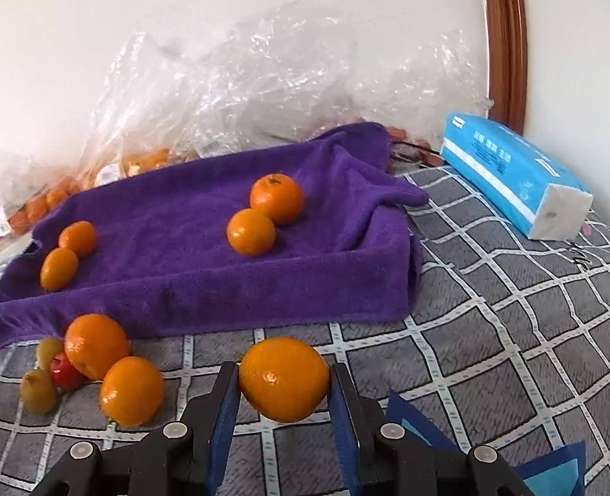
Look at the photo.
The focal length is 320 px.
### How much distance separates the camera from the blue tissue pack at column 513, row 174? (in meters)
roughly 0.218 m

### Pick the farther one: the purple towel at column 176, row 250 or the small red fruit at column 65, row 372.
the purple towel

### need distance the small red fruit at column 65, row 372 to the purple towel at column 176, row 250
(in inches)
roughly 5.1 in

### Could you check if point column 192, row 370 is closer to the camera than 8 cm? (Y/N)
N

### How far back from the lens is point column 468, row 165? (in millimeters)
roughly 279 mm

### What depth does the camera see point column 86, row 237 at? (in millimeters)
roughly 242 mm

